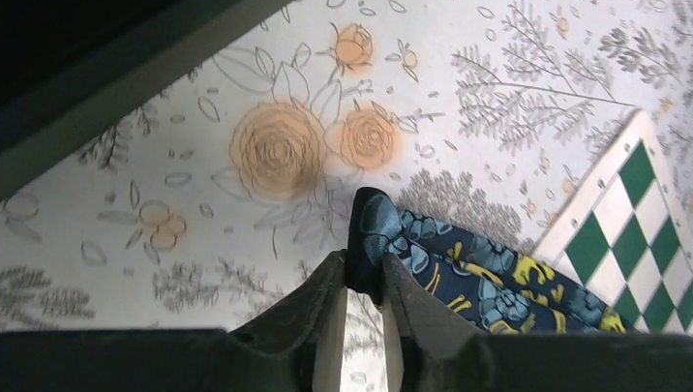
Of the spot at pixel <386, 110> and the spot at pixel <465, 357>, the camera is farther from the spot at pixel <386, 110>.
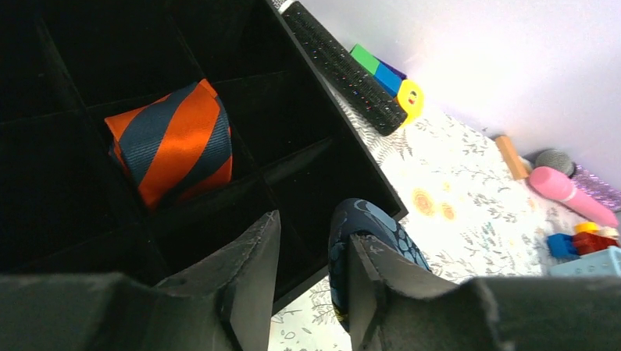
Of the spot at pixel <121, 179> and the spot at pixel <380, 233>, the camera is farther from the spot at pixel <121, 179>.
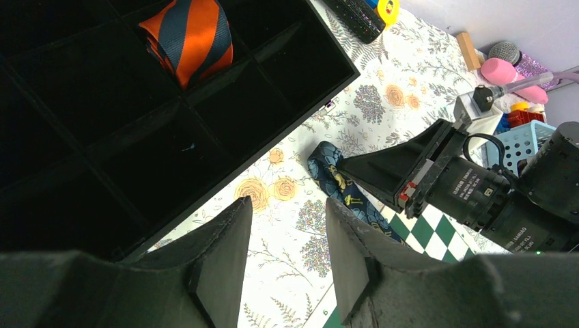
Of the spot at pixel <341, 262> and the spot at pixel <536, 249>, the camera is farther from the spot at pixel <536, 249>.
